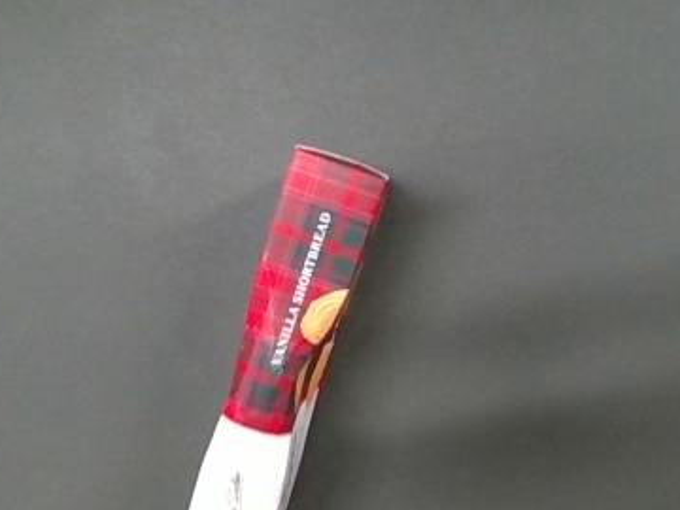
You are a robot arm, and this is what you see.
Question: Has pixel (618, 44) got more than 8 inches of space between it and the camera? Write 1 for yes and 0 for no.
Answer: 1

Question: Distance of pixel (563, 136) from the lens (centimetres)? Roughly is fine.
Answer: ~40 centimetres

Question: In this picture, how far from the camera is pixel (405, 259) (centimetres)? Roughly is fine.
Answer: ~40 centimetres

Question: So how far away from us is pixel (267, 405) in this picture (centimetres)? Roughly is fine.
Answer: ~31 centimetres

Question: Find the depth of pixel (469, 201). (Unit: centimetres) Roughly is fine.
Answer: ~40 centimetres

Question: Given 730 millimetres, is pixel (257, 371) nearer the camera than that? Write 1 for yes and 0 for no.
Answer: 1

